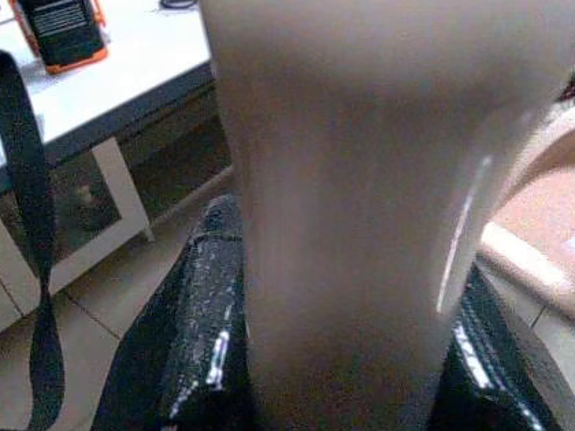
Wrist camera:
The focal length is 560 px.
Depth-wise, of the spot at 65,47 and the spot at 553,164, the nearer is the spot at 65,47.
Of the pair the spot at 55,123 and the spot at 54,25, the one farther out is the spot at 54,25.
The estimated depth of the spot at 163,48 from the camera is 18.1 inches.
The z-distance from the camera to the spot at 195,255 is 2.7 inches.
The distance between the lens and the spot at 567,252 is 24.0 inches.
